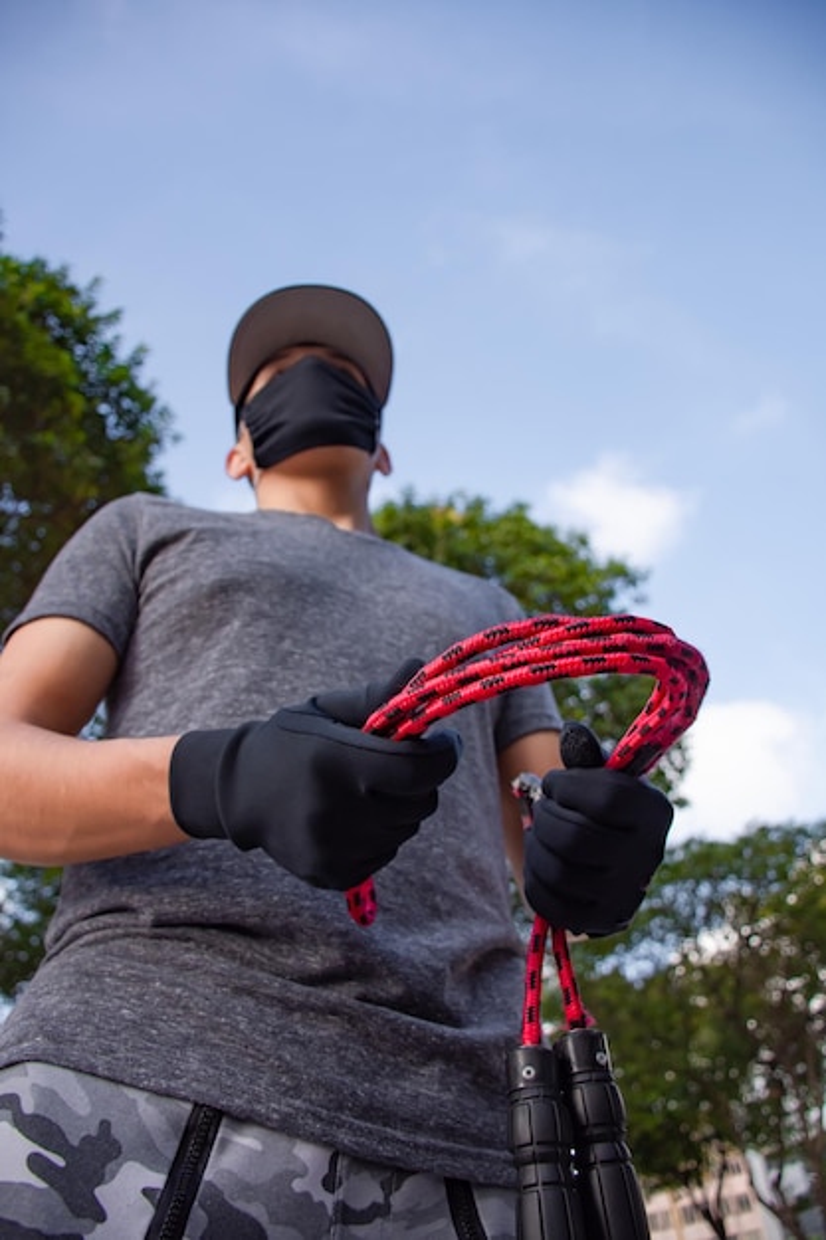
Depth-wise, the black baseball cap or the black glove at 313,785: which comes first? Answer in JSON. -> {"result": "black glove"}
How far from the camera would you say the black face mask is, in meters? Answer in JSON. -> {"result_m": 1.62}
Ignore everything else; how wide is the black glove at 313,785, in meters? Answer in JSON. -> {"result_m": 0.12}
